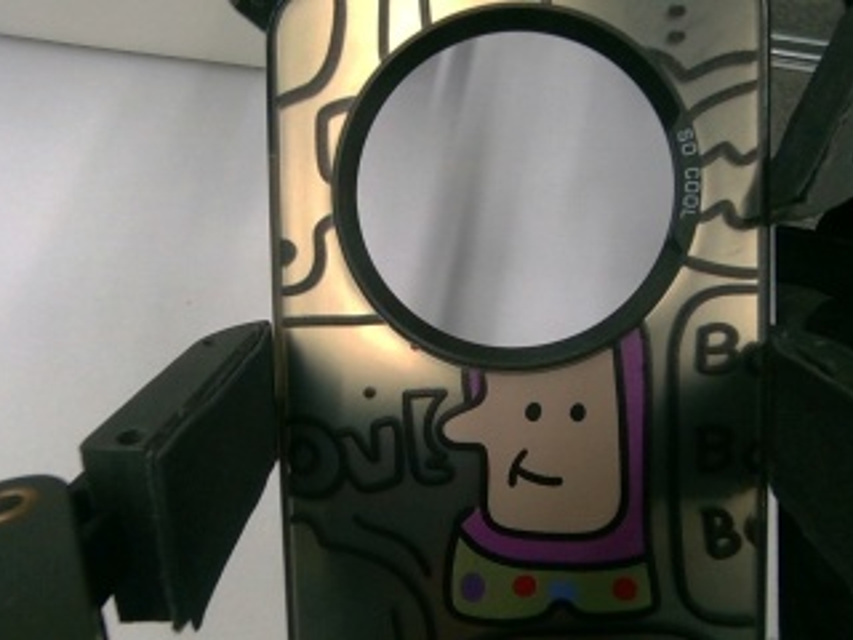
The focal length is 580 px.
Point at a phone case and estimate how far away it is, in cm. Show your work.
Pixel: (489, 526)
Edges: (275, 320), (763, 320)
Span in pixels = 763 - 275 = 488 px
True span ≈ 7.2 cm
Depth = focal length * true span / span in pixels = 580 * 7.2 / 488 = 8.6 cm
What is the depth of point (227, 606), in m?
0.163
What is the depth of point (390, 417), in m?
0.087
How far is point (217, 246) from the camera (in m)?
0.207
